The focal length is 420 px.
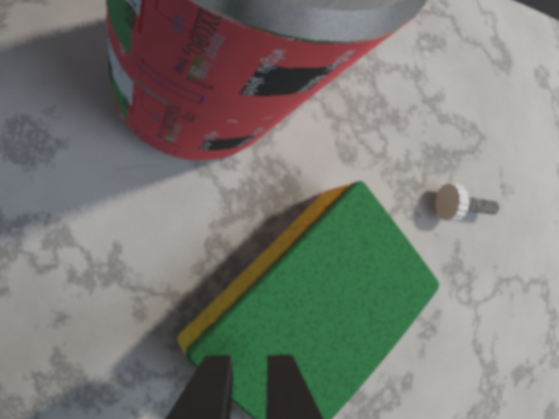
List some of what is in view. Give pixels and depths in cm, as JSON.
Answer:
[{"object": "can", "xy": [239, 49], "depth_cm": 7.2}, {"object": "sponge", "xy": [317, 303], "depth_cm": 14.5}, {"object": "bolt", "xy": [456, 202], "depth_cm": 19.1}]

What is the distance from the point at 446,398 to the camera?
0.655ft

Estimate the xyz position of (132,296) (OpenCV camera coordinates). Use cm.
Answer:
(-5.6, 3.3, 15.2)

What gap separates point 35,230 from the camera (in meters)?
0.140

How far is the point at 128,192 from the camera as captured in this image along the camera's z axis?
155 millimetres

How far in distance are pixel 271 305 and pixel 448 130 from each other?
144 mm

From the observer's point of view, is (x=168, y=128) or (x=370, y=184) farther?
(x=370, y=184)

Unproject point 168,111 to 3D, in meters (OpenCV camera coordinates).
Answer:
(-0.031, -0.027, 0.112)

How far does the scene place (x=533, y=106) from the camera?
0.821ft

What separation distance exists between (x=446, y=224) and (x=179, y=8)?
182 mm

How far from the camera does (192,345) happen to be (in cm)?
13.1

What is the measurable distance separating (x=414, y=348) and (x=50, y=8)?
23.2 centimetres

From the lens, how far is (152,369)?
0.495 ft

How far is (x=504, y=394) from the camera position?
0.217 meters

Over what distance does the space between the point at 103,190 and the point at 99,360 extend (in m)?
0.066

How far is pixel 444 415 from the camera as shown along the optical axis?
0.199 meters

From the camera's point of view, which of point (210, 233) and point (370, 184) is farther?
point (370, 184)
